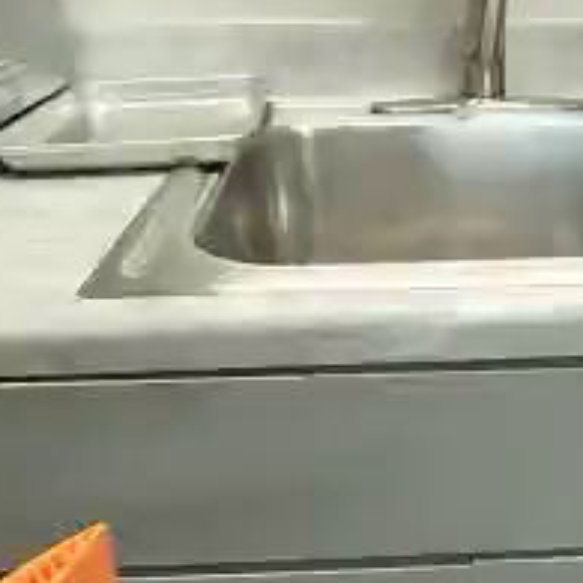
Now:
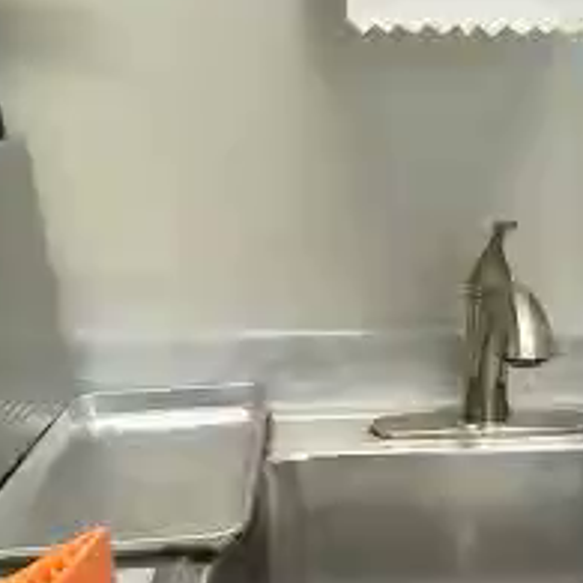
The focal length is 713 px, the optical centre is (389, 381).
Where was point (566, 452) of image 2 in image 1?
[560, 127]
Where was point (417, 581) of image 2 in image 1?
[415, 259]
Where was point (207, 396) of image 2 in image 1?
[207, 83]
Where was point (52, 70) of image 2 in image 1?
out of view
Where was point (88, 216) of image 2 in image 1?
out of view
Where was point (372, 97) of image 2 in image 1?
out of view
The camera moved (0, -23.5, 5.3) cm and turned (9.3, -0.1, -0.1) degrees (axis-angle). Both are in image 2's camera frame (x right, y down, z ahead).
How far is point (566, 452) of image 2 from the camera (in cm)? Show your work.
Match in image 1: (560, 127)
Lens distortion: small
With the camera's turn undone = (560, 127) rotated by (-9.3, 0.1, 0.1) degrees = (554, 252)
Disparity in y = 252 - 452 = -200 px
Pixels from centre = 252 - 381 = -129 px
Depth = (focal length · move down - pixels from centre · move ahead) / disparity = (713 · (-23.5) - (-129) · 5.3) / (-200) = (-16755.5 - (-683.7)) / (-200) = -16071.8 / (-200) = 80.4 cm
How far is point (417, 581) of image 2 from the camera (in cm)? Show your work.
Match in image 1: (415, 259)
Lens distortion: small
With the camera's turn undone = (415, 259) rotated by (-9.3, 0.1, 0.1) degrees = (416, 376)
Disparity in y = 376 - 581 = -205 px
Pixels from centre = 376 - 381 = -5 px
Depth = (focal length · move down - pixels from centre · move ahead) / disparity = (713 · (-23.5) - (-5) · 5.3) / (-205) = (-16755.5 - (-26.5)) / (-205) = -16729 / (-205) = 81.6 cm
